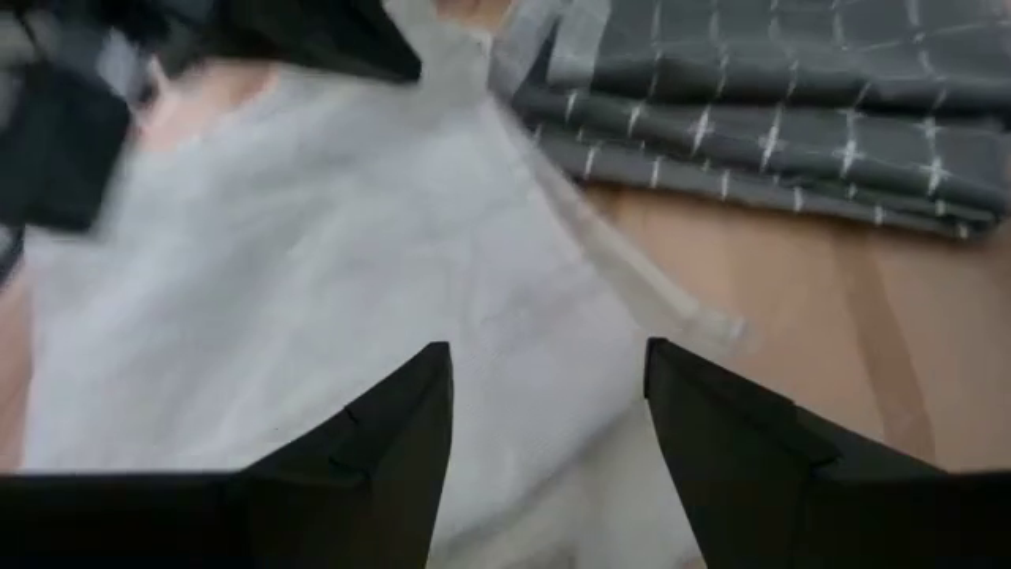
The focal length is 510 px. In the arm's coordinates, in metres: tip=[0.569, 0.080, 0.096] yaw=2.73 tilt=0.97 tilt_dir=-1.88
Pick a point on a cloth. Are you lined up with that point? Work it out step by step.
Cloth: pixel (795, 105)
Spot straight below the gripper: (566, 480)
Gap right in the image ≈ 0.122 m
Gap up in the image ≈ 0.162 m
Image right, in the arm's axes = (cos(yaw), sin(yaw)) = (cos(2.73), sin(2.73)) = (-0.916, 0.400)
Image up, in the arm's axes = (-sin(yaw), cos(yaw)) = (-0.400, -0.916)
Move = gap right * image right + gap up * image up = 0.122 * (-0.916, 0.400) + 0.162 * (-0.400, -0.916) = (-0.177, -0.100) m
Target = tip + move = (0.569, 0.080) + (-0.177, -0.100) = (0.392, -0.020) m
Length of the move = sqrt((-0.177)^2 + (-0.100)^2) = 0.203 m
Lined up (within 0.02 m)? 0.203 >= 0.02, so no
